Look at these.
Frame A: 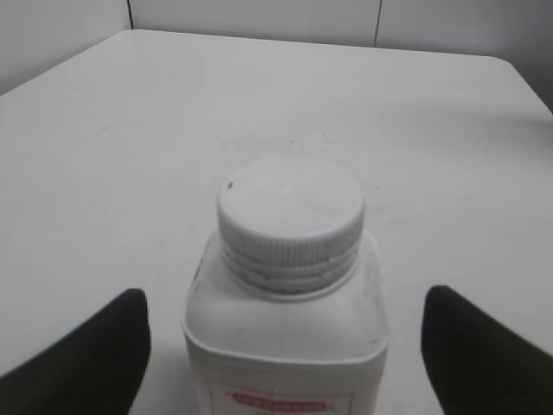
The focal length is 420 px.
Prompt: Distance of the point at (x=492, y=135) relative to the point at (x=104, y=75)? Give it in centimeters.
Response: About 44.1 cm

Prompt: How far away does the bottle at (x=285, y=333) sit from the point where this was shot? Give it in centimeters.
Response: About 10.7 cm

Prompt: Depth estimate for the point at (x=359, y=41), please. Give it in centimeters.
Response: About 65.5 cm

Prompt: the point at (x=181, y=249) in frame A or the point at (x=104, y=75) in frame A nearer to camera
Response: The point at (x=181, y=249) in frame A

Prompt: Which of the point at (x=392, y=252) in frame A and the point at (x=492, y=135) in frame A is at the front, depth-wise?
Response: The point at (x=392, y=252) in frame A

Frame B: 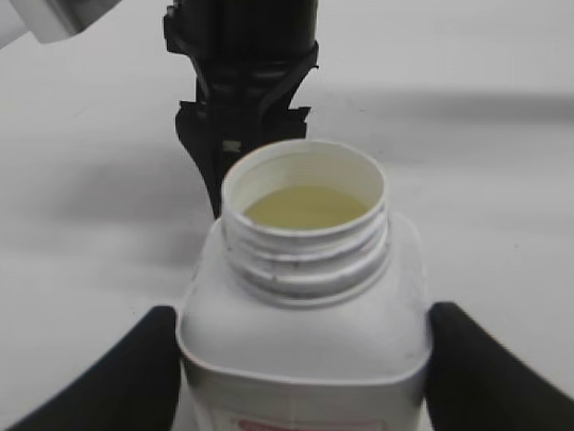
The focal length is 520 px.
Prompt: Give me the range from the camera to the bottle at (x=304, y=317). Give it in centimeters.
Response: About 10.3 cm

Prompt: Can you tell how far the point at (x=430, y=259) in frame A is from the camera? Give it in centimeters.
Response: About 28.0 cm

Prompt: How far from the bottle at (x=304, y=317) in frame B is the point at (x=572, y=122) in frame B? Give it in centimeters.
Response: About 34.5 cm

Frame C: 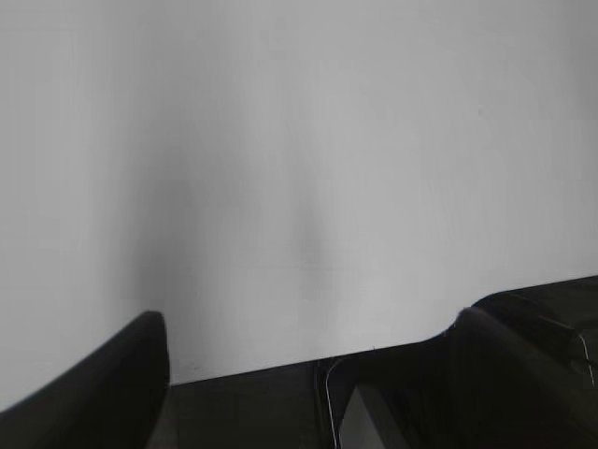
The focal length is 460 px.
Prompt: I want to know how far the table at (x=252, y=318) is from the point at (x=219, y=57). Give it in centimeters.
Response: About 20.6 cm

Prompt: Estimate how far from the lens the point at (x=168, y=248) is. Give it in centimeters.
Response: About 35.0 cm

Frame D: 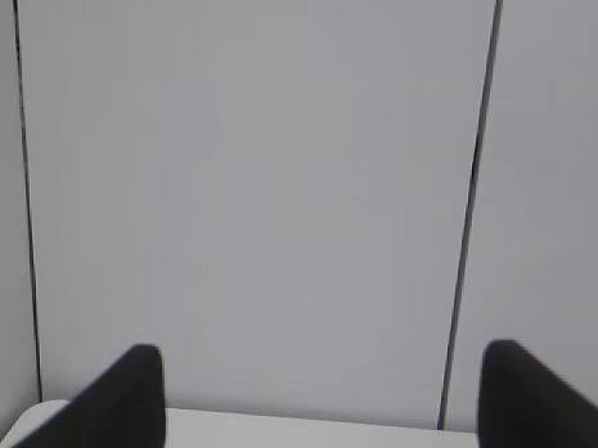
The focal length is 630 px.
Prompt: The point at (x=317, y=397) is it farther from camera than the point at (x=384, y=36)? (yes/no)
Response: Yes

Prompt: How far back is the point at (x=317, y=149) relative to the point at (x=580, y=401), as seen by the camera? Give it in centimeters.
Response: About 43.7 cm

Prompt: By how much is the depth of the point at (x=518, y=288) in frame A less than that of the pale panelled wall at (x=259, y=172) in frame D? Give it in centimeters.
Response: 28.0 cm

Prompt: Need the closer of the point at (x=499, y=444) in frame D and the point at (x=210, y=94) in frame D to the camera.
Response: The point at (x=499, y=444) in frame D

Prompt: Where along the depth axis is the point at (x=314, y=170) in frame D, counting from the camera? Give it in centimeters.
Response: About 53.8 cm

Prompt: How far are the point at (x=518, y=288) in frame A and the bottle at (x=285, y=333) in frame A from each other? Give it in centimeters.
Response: About 21.4 cm

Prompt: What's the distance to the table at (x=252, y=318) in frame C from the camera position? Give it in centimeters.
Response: About 34.3 cm

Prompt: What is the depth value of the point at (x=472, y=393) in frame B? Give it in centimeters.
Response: About 9.4 cm

